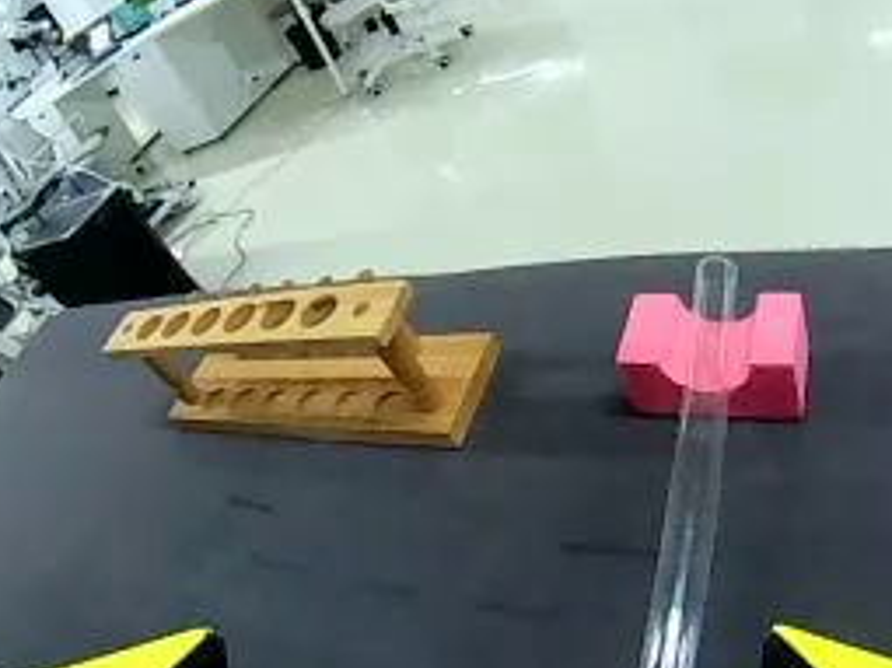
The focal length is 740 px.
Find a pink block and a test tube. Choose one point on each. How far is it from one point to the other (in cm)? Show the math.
Pink block: pixel (764, 351), depth ≈ 29.2 cm
Test tube: pixel (704, 421), depth ≈ 30.8 cm
Difference across the image ≈ 3.6 cm
Depth difference = 30.8 − 29.2 = 1.6 cm
Distance = √(difference across the image² + depth difference²) = √(3.6² + 1.6²) = 3.9 cm
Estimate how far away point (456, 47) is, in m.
3.145
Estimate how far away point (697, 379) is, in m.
0.316
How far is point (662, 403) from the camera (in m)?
0.332
